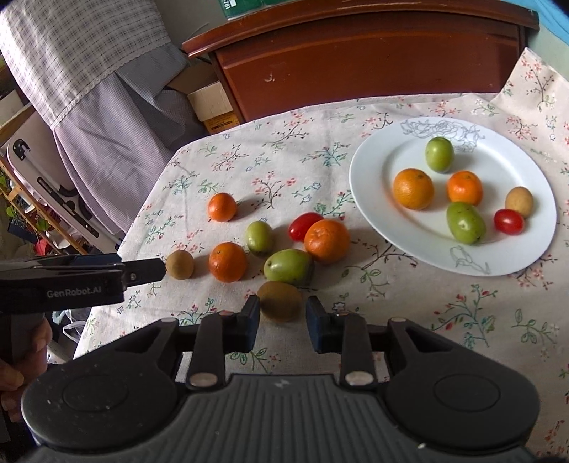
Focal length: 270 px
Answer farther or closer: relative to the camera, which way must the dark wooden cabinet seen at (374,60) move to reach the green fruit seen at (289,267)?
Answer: Closer
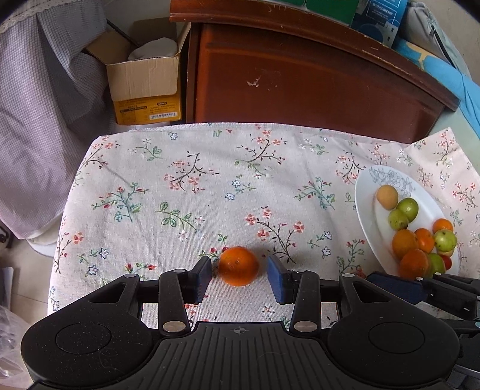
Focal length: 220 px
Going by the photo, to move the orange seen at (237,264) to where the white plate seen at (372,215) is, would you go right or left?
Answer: Right
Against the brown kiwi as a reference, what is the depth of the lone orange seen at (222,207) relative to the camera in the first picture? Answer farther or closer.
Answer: Farther
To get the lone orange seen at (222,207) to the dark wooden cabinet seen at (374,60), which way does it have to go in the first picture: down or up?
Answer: Up
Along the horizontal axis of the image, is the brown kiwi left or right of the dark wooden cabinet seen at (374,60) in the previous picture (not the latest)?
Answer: Left
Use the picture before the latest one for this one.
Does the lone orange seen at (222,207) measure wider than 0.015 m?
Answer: Yep
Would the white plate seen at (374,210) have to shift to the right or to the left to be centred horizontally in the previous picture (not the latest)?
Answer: Left
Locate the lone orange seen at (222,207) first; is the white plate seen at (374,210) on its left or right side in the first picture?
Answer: Right
